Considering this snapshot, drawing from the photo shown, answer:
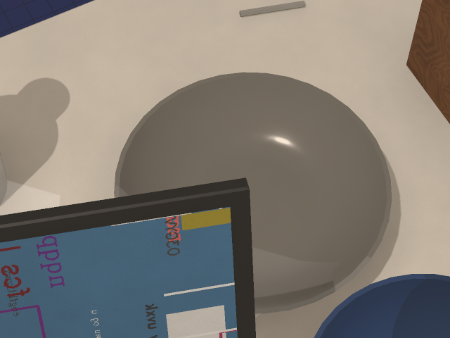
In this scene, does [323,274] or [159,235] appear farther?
[323,274]

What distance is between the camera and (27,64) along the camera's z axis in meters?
0.82

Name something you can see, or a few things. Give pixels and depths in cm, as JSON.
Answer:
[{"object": "bowl", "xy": [287, 172], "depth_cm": 77.8}]

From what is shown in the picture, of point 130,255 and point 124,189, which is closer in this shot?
point 130,255

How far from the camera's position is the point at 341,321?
685 mm

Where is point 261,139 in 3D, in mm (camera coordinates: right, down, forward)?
(23, -19, 788)

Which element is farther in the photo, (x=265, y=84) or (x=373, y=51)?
(x=373, y=51)

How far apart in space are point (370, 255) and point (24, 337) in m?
0.24

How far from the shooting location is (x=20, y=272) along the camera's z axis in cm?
53.3

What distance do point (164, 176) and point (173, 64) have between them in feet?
0.31

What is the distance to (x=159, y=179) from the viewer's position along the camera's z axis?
0.77m

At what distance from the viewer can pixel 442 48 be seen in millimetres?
769

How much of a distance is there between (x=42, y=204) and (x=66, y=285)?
231 millimetres

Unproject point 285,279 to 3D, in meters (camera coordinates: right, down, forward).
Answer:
(0.036, 0.066, 0.735)

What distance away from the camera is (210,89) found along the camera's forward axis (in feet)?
2.56

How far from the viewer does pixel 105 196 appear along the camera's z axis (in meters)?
0.77

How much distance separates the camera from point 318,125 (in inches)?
30.69

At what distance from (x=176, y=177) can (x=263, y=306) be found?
4.43 inches
